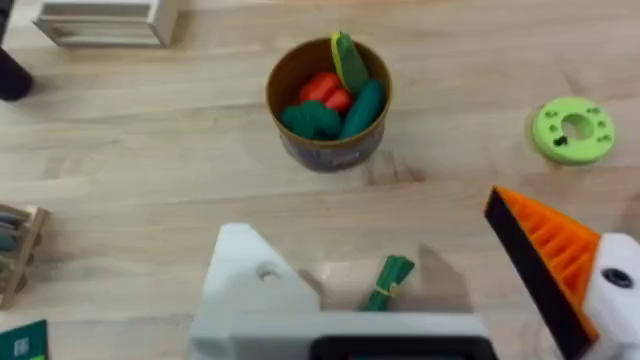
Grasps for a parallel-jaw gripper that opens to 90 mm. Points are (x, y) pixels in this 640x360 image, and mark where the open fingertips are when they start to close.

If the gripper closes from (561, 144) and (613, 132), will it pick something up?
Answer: No

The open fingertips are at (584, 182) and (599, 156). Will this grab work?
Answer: No

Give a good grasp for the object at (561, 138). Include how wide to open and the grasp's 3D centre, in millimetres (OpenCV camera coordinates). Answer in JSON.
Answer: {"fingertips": [[567, 133], [605, 165]], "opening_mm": 55, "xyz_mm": [330, -42, 447]}

